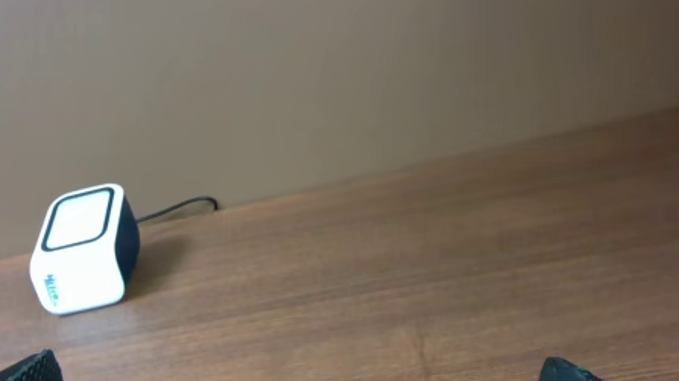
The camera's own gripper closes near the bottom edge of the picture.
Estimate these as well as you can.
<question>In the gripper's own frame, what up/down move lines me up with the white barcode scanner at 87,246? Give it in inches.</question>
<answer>6.8 down</answer>
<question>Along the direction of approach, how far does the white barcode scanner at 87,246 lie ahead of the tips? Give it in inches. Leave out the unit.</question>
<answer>13.6</answer>
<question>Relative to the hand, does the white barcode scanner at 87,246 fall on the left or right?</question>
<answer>left</answer>
